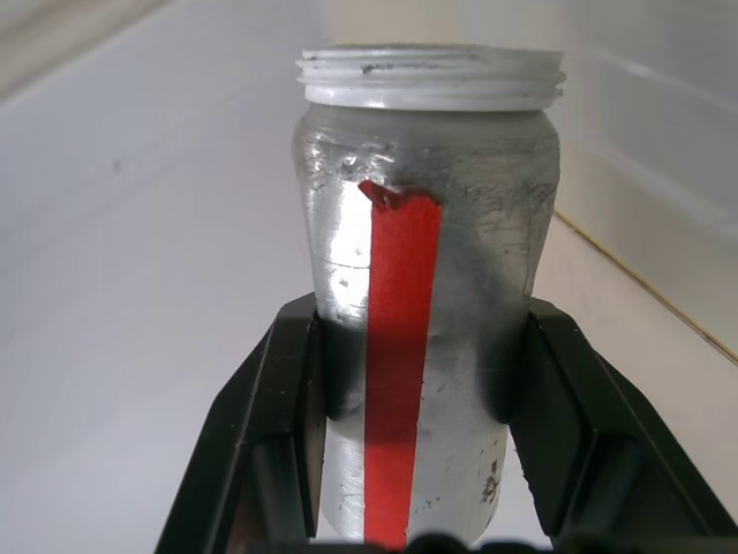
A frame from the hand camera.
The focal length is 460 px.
Is it the case that the spot at (413, 488) lies farther from the camera than the spot at (318, 136)?
a. No b. Yes
Answer:
b
please estimate depth for the spot at (316, 194)
a. 280 millimetres b. 70 millimetres c. 140 millimetres d. 35 millimetres
Answer:
b
I'm wondering how far the spot at (445, 311) is from the spot at (318, 136).
a. 15 millimetres b. 32 millimetres c. 7 millimetres
Answer:
b
How far off is the spot at (300, 179) from the spot at (299, 158)?
Answer:
4 millimetres
Between the spot at (370, 427) and the spot at (413, 488), what's the distance?
Answer:
18 millimetres
What distance is the spot at (299, 158) from the camera at?
a. 144 millimetres b. 71 millimetres
Answer:
b
